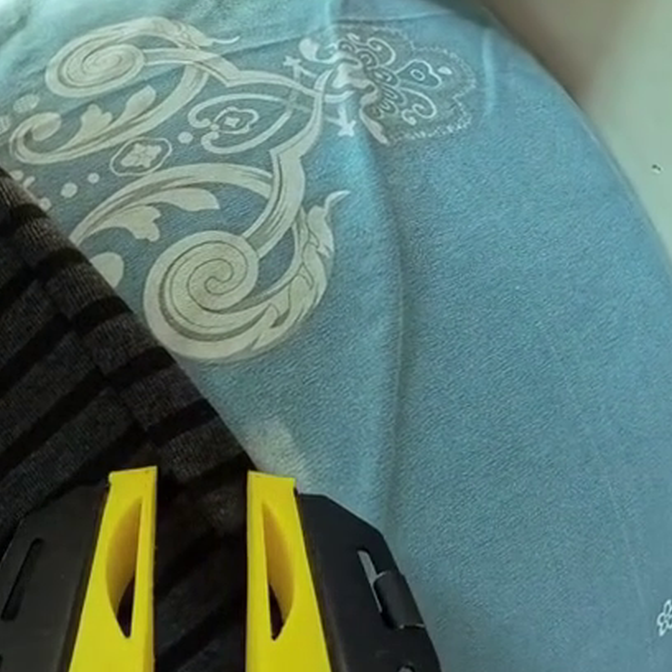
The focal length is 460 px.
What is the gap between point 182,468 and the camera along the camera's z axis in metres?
0.17

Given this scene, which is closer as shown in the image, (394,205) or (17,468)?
(17,468)

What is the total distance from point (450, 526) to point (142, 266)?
19.7 centimetres

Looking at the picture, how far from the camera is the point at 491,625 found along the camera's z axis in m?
0.21

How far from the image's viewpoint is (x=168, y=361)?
0.18 m

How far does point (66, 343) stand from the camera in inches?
6.63

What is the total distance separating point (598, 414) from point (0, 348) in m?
0.32

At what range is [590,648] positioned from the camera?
22.1 cm

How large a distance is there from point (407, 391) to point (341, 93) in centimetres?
19.0

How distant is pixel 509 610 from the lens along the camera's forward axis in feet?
0.70

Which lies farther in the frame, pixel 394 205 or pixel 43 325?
pixel 394 205

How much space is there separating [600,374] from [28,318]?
1.020 feet

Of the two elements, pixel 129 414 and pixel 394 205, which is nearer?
pixel 129 414

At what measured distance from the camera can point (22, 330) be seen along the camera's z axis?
0.16 m

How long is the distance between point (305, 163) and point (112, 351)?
153mm

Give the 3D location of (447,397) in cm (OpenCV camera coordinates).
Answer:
(5.7, 2.9, 23.7)

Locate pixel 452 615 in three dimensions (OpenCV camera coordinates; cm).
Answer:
(6.6, 13.1, 20.2)

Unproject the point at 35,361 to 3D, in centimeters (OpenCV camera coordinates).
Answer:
(-12.1, 0.4, 16.3)

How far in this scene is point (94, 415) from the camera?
166mm

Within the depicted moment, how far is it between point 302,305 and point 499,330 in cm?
11.1

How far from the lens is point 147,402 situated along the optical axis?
0.557 feet
